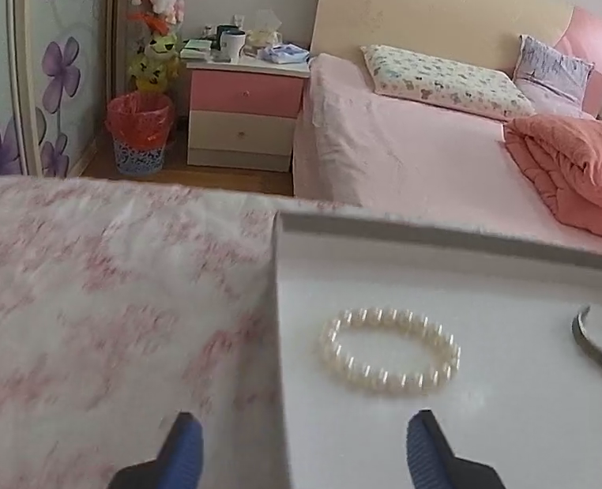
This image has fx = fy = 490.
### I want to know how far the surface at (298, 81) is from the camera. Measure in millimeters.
That's 1804mm.

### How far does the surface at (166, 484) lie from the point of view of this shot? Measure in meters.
Maybe 0.084m.

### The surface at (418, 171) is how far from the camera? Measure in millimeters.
The camera is 1217mm from the surface at (418, 171).

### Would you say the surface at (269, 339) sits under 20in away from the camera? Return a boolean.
True

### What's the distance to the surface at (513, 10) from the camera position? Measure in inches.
It's about 74.6in away.

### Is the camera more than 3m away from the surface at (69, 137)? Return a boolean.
False

